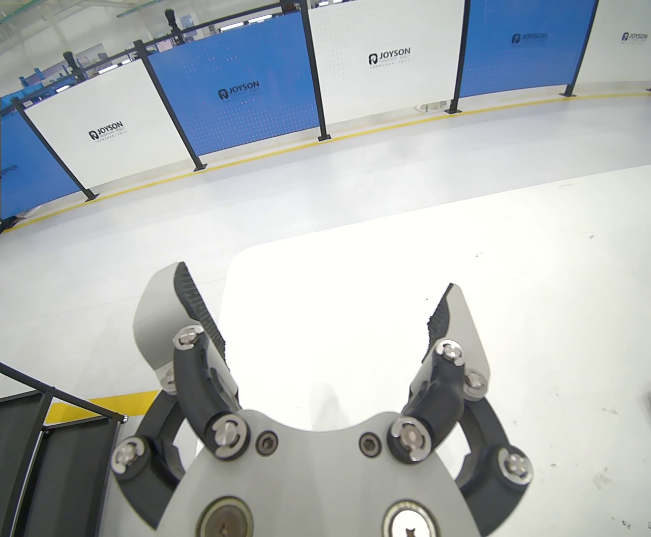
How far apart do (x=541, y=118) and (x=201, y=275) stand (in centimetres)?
322.5

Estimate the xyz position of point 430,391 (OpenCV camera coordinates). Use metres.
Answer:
(0.035, 0.036, 0.075)

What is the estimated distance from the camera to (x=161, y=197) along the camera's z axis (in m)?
2.17

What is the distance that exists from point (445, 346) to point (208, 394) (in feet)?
0.27

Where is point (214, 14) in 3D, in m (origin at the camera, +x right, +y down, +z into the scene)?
(-0.940, -2.395, 2.046)

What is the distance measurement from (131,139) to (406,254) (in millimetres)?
2757

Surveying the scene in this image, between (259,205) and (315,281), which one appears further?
(259,205)

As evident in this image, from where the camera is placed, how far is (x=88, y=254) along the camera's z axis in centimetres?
176.2

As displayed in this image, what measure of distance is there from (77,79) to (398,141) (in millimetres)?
2751

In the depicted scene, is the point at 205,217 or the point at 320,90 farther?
the point at 320,90

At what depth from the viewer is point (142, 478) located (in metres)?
0.06

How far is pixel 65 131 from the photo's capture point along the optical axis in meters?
1.88

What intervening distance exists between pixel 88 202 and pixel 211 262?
2103 millimetres

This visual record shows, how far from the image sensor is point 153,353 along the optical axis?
9.1cm

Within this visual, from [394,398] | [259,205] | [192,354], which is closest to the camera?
[192,354]

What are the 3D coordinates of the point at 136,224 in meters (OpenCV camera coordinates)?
(-1.474, -0.412, 1.931)

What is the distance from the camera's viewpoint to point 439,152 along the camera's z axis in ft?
6.29

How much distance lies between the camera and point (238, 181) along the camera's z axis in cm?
209.8

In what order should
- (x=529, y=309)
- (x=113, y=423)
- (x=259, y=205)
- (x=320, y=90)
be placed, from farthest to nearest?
(x=320, y=90) → (x=259, y=205) → (x=113, y=423) → (x=529, y=309)

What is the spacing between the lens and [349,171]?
75.52 inches

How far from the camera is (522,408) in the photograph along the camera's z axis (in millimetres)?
216

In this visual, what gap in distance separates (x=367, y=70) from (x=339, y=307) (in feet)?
8.77

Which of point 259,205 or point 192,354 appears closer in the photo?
point 192,354
